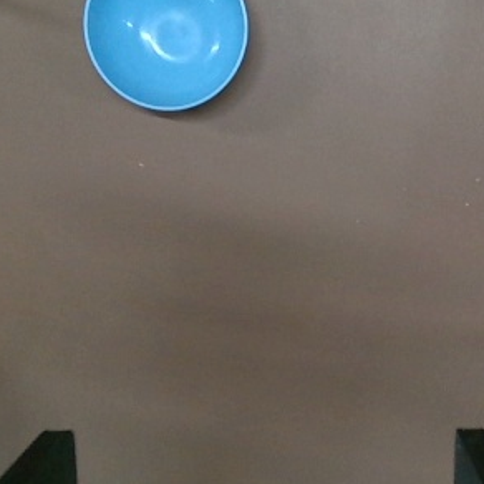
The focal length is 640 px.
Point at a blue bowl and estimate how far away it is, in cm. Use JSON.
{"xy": [164, 25], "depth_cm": 55.4}
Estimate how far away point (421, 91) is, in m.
0.572
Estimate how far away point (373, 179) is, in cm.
58.6
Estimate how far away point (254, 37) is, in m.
0.566
